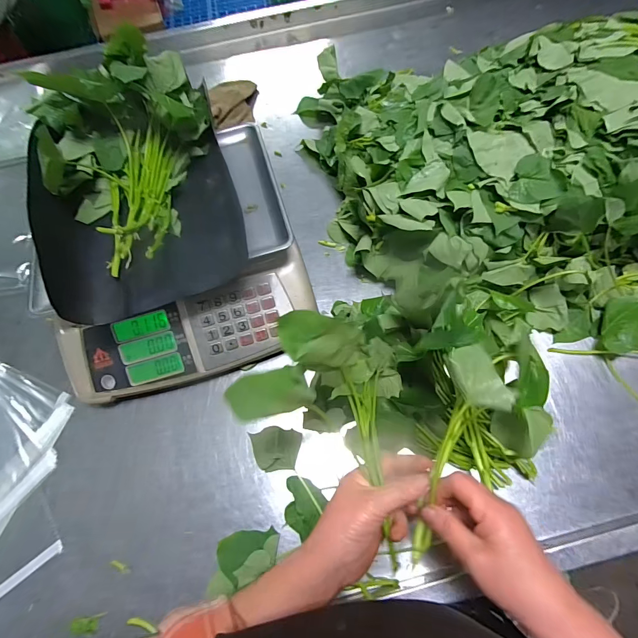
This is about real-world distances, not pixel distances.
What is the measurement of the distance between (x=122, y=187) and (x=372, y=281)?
36.6 centimetres

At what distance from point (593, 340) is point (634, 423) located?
11.2cm

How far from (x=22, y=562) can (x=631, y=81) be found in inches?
37.42

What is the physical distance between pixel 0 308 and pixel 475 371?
2.297 ft

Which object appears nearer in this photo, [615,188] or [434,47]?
[615,188]

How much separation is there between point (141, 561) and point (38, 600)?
116 millimetres

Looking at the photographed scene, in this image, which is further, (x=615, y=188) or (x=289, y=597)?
(x=615, y=188)

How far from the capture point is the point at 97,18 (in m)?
1.809

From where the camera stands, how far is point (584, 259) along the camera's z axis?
47.4cm

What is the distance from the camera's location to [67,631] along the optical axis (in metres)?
0.398

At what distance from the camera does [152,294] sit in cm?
44.2

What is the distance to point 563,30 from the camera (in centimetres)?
53.0

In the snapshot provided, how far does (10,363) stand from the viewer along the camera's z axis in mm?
532

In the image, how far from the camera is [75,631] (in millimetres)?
393

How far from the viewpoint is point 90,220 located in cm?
47.2

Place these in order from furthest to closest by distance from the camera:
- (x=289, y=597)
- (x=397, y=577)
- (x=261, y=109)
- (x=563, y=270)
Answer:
(x=261, y=109), (x=563, y=270), (x=397, y=577), (x=289, y=597)

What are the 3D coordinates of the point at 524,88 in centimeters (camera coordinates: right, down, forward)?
(28.4, -31.9, 49.8)

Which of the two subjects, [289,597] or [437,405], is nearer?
[289,597]

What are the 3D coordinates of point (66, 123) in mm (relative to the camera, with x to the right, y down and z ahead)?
(-341, -264, 486)

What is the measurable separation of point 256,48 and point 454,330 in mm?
820

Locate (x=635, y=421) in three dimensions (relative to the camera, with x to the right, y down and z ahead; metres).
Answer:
(0.393, 0.127, 0.447)

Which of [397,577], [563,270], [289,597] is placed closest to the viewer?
[289,597]

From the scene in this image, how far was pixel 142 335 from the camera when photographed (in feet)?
1.568
